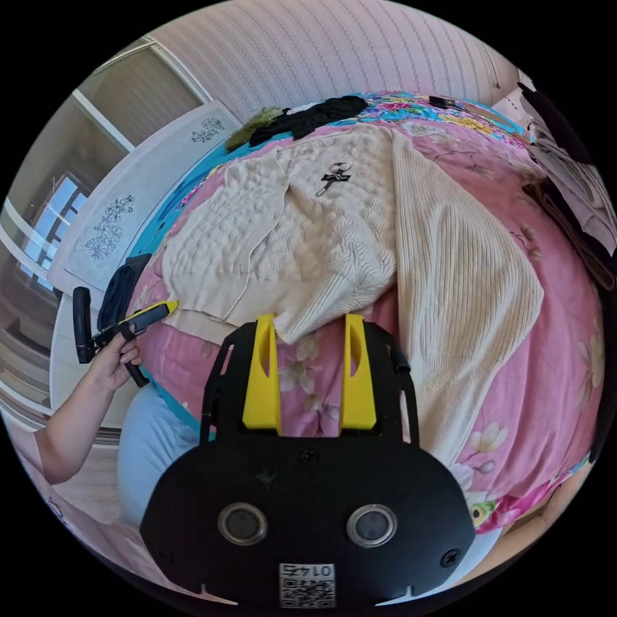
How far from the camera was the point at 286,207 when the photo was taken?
0.285 meters

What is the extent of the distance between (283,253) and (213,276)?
5.01 inches

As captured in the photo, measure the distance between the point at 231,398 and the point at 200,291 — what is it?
0.262 metres

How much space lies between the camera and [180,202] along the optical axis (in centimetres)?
71.6

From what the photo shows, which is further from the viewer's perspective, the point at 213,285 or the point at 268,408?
the point at 213,285

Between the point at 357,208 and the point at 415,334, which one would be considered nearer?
the point at 415,334

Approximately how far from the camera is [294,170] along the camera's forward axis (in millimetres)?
339

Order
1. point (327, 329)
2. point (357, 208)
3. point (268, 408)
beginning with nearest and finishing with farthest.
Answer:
point (268, 408) → point (327, 329) → point (357, 208)

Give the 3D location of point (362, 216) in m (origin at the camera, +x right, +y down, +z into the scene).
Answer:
(0.067, -0.127, 0.204)

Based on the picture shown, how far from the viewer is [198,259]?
0.994 ft

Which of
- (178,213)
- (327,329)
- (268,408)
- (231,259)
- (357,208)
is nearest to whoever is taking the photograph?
(268,408)

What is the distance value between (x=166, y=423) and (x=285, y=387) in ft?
1.217

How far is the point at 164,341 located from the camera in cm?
27.5

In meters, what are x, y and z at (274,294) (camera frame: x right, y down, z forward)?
(-0.043, -0.026, 0.214)

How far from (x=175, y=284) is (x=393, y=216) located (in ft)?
1.328

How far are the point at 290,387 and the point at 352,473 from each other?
130 mm

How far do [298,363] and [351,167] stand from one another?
1.217 feet

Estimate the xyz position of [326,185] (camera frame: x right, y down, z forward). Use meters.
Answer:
(0.029, -0.233, 0.273)

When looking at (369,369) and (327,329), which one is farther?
(327,329)

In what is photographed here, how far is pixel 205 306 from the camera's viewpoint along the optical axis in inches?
9.87

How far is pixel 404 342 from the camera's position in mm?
138

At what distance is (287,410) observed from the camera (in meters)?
0.156

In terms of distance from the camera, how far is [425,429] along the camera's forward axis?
112 mm
